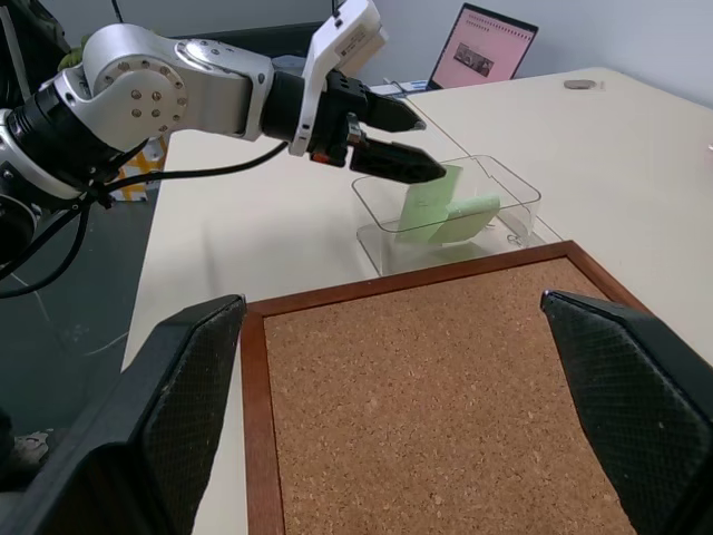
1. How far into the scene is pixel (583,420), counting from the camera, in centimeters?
Looks like 9 centimeters.
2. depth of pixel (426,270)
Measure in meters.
It's 0.36 meters away.
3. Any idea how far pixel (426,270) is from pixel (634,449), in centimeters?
Looks like 29 centimeters.
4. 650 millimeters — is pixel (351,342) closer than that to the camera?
yes
